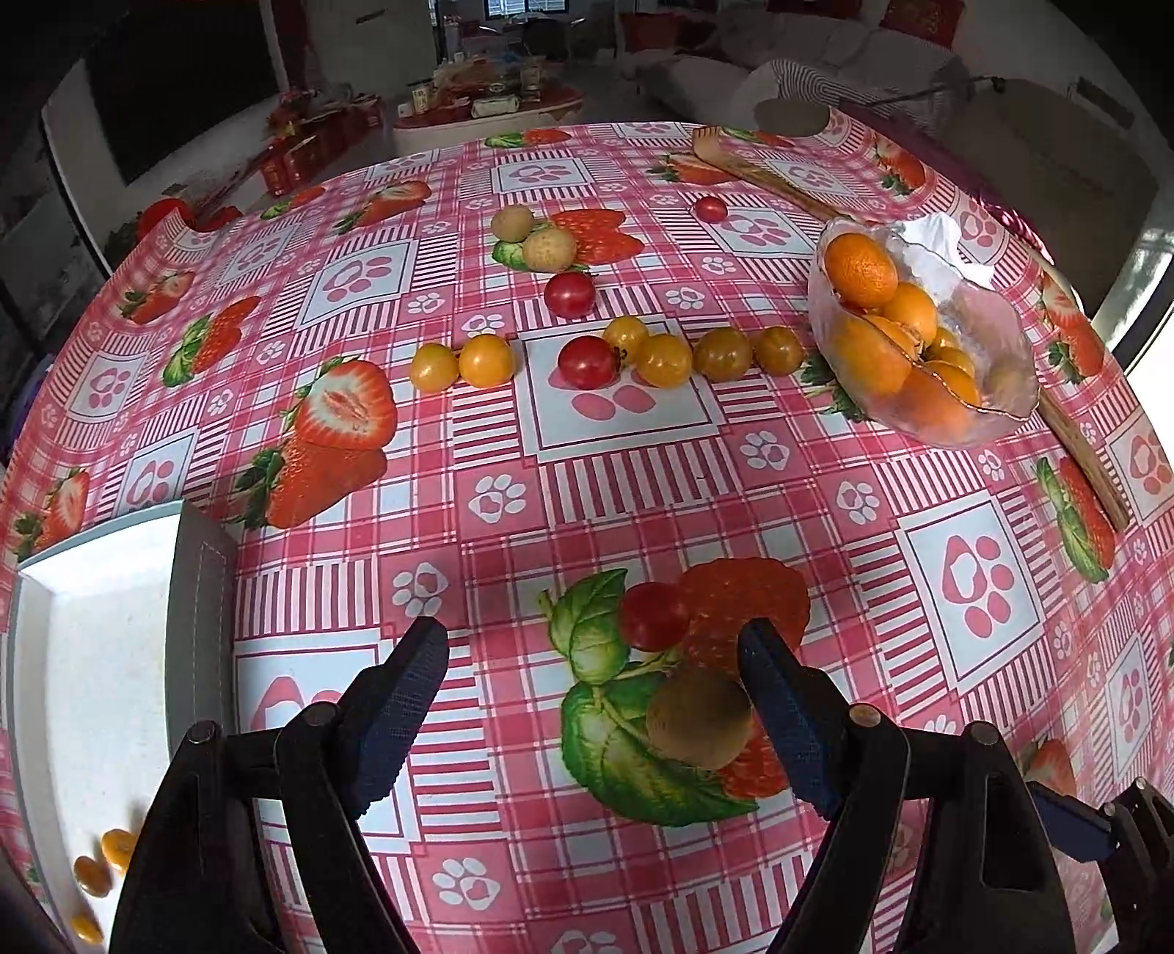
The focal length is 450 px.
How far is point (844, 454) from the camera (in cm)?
15.7
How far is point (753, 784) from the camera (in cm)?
10.5
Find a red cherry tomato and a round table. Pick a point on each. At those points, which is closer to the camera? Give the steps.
Red cherry tomato: pixel (654, 617), depth ≈ 11.6 cm
Round table: pixel (514, 514), depth ≈ 14.7 cm
Comparison: 11.6 < 14.7
Closer to the camera: red cherry tomato
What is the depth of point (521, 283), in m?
0.209
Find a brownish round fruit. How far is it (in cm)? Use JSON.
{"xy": [698, 720], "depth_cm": 10.0}
